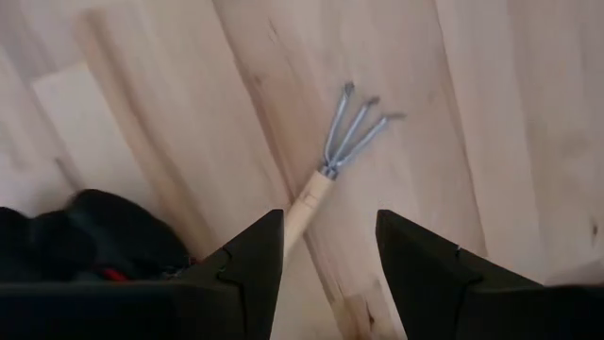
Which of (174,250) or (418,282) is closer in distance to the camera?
(418,282)

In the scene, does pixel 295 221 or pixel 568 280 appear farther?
pixel 568 280

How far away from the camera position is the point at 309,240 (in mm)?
238

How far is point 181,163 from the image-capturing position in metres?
0.220

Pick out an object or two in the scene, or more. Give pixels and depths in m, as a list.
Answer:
- mini rake (332, 161): 0.221 m

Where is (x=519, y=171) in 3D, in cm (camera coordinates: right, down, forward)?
(16.6, -0.1, 23.4)

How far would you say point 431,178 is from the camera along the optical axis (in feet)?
0.759

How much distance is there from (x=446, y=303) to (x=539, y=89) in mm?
228

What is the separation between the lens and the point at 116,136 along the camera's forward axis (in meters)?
0.213

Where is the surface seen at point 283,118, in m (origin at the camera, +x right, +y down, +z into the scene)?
(-0.015, -0.038, 0.215)

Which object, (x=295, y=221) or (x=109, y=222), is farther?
(x=295, y=221)

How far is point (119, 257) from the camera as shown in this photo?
0.626 ft

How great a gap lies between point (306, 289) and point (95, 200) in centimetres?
16.3

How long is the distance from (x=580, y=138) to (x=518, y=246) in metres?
0.096

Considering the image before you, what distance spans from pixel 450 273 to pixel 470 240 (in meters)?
0.215

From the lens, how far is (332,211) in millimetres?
233

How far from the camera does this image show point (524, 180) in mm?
236

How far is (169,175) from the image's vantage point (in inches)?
8.71
